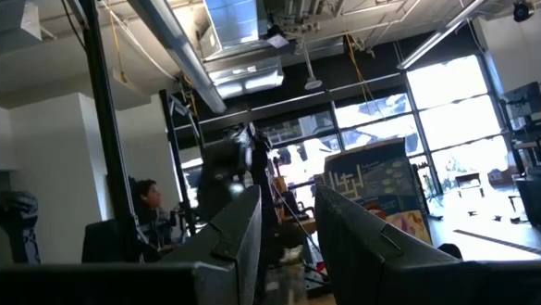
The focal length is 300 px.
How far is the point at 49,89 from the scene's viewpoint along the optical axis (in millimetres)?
2910

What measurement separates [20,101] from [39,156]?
0.592 m

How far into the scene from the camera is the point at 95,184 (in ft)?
9.320

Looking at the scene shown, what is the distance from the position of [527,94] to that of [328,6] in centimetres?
253.9

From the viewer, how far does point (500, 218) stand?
353.0 centimetres

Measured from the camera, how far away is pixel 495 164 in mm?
3857

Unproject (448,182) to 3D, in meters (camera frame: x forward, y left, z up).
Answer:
(3.921, -2.332, -0.387)

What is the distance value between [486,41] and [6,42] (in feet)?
15.850

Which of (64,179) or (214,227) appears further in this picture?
(64,179)

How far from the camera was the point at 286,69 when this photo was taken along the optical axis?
13.824ft

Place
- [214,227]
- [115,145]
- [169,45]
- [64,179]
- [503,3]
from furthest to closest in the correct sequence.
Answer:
[503,3]
[64,179]
[169,45]
[115,145]
[214,227]

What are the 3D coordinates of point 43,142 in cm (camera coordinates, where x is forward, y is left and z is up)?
(288.3, 222.8, 10.0)

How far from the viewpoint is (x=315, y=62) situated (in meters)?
4.222

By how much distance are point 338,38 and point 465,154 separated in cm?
225.3

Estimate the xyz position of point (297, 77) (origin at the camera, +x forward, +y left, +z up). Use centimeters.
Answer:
(420.6, -37.2, 104.8)

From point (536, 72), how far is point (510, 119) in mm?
584

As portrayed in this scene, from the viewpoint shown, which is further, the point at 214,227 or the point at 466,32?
the point at 466,32

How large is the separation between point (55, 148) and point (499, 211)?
16.581 ft

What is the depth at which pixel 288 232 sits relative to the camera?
1.638ft

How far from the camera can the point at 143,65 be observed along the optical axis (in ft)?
10.037

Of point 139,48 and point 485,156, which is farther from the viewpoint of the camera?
point 485,156

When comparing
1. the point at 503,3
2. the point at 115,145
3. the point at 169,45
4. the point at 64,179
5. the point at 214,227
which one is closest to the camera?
the point at 214,227

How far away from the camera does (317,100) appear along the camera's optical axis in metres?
4.188
